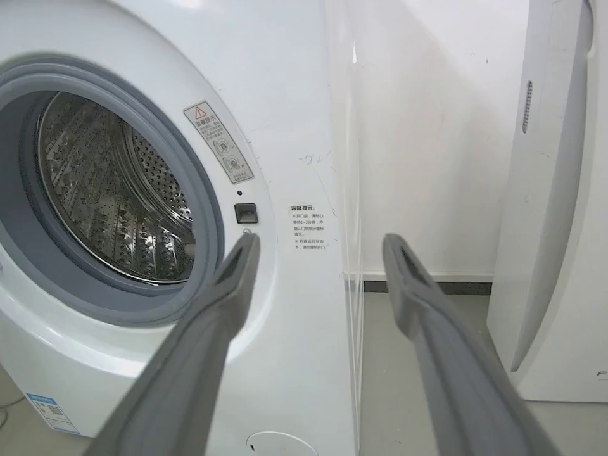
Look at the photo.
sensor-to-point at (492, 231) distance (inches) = 31.1
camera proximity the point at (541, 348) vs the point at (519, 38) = point at (541, 348)
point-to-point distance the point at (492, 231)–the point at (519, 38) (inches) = 17.3
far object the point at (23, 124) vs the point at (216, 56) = point at (23, 124)
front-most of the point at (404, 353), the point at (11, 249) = point at (11, 249)
